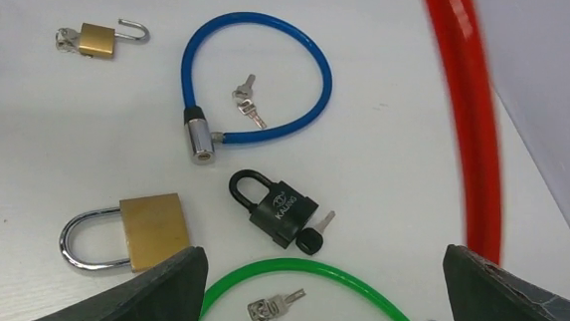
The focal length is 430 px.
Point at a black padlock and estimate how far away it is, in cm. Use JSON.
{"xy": [281, 213], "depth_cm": 41.8}
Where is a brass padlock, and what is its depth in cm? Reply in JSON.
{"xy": [151, 213], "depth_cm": 37.9}
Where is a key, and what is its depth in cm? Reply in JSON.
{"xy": [309, 236], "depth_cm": 43.9}
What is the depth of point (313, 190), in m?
0.477
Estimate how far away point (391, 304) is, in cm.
43.6
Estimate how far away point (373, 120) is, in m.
0.566
